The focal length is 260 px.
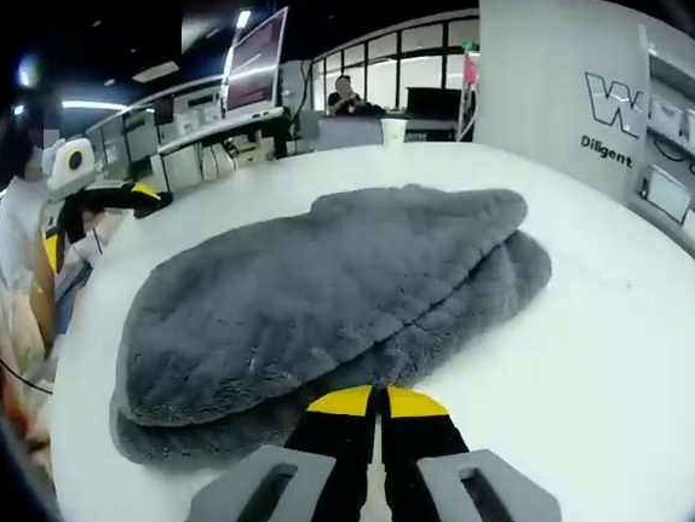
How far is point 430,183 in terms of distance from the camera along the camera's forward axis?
0.400m

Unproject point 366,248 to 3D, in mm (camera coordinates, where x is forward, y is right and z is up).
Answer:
(161, 12, 8)

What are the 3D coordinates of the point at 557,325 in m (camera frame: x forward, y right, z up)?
(0.143, 0.160, -0.048)

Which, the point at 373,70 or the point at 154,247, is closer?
the point at 154,247

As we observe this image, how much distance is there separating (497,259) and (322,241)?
0.124 meters

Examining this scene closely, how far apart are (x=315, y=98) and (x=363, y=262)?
656.8cm

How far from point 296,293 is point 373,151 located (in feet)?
1.908

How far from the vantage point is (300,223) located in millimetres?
204

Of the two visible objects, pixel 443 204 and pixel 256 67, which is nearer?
pixel 443 204

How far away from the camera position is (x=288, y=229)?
0.194m

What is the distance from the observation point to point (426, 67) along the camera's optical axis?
2898 mm

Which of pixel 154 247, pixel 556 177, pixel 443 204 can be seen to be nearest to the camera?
pixel 443 204

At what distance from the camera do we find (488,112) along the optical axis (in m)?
1.913

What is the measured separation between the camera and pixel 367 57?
374.6 centimetres

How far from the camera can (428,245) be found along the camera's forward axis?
0.160 metres

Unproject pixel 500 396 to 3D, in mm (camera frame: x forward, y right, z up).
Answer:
(110, 85, -76)

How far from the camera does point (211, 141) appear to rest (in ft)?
1.322

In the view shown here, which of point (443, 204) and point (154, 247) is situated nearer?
point (443, 204)

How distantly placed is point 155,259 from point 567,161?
2694mm

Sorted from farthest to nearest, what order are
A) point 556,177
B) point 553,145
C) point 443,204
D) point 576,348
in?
point 553,145, point 556,177, point 443,204, point 576,348

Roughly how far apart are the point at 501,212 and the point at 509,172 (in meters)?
0.454

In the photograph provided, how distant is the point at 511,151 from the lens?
192.9 cm

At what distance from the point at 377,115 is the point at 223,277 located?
2486 millimetres
